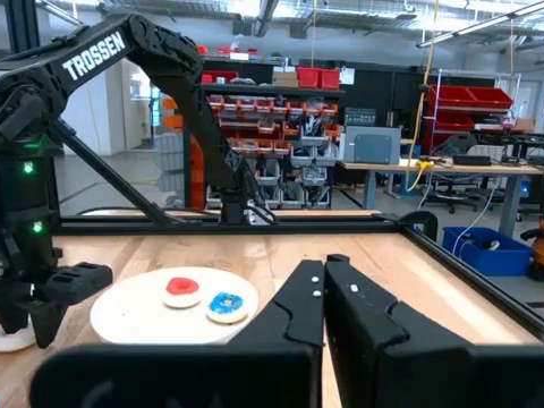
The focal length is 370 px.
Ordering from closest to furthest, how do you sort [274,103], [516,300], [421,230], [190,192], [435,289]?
[516,300] < [435,289] < [421,230] < [274,103] < [190,192]

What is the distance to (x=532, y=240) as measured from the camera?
2.529m

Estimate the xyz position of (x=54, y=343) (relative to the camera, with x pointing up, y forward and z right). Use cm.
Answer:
(-15.1, 40.1, -23.4)

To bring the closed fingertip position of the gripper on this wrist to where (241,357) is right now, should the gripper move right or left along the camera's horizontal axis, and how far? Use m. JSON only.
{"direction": "left", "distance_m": 0.018}

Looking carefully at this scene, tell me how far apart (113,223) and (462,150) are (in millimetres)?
2821

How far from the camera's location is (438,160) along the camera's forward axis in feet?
7.977

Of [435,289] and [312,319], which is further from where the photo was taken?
[435,289]

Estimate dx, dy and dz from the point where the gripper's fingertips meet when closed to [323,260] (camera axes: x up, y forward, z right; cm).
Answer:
(-7.9, 53.1, 7.6)

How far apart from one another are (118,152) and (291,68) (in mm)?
3314

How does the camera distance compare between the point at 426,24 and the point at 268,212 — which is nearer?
the point at 268,212

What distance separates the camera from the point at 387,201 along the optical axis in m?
3.530

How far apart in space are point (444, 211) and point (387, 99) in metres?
1.225

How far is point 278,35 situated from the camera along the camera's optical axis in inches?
184.93

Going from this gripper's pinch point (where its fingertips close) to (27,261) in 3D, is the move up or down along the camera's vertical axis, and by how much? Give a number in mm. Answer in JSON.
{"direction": "down", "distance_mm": 35}

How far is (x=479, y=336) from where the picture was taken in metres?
0.427

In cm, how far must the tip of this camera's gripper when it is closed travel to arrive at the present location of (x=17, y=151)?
33.4

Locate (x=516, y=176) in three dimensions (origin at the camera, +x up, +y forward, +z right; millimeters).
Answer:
(197, 2515, 1735)

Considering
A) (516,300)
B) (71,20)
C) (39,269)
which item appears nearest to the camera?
(39,269)

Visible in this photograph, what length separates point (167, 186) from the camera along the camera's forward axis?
2637mm

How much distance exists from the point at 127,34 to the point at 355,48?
4.793 metres

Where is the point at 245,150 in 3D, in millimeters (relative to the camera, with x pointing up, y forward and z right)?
(318, 2178, -154)

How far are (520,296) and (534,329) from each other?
201.1cm

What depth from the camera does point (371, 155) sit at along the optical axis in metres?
2.228

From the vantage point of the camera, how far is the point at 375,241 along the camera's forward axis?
734mm

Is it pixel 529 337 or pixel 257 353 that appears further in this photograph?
pixel 529 337

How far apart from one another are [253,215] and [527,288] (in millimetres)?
2151

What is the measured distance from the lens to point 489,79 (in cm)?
445.0
